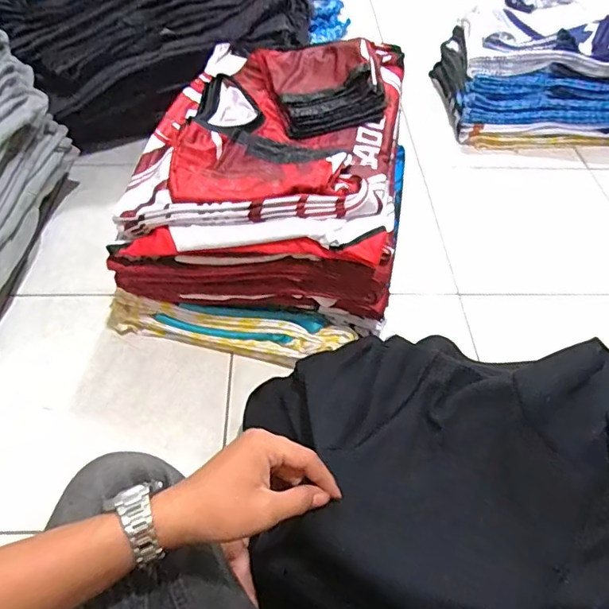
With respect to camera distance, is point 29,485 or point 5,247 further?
point 5,247

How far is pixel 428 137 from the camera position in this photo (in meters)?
1.216

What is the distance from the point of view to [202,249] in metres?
0.684

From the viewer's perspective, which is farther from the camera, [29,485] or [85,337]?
[85,337]

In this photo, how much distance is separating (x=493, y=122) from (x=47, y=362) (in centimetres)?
104.1

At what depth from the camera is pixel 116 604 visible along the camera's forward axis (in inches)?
15.93

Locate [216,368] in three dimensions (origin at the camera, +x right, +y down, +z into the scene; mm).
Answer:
(-136, 99, 789)

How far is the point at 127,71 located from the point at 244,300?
21.86 inches

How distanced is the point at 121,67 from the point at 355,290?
66.0 centimetres

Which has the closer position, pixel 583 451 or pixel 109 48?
pixel 583 451

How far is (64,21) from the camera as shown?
0.869m

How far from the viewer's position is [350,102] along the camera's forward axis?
85.5cm

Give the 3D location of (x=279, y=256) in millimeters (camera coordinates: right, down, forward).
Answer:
(-34, -64, 681)

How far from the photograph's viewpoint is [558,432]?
0.509m

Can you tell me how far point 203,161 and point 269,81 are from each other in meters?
0.253

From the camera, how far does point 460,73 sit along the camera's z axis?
1.212 metres

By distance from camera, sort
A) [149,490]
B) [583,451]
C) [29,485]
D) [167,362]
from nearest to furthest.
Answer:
[149,490] → [583,451] → [29,485] → [167,362]

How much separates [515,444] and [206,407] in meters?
0.430

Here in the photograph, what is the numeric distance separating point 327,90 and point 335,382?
53.6cm

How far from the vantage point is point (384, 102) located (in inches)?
33.87

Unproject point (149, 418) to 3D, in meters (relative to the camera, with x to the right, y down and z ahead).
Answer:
(-0.223, 0.164, 0.729)

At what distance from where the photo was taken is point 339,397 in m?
0.543

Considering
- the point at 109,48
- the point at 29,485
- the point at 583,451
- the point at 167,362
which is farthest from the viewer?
the point at 109,48
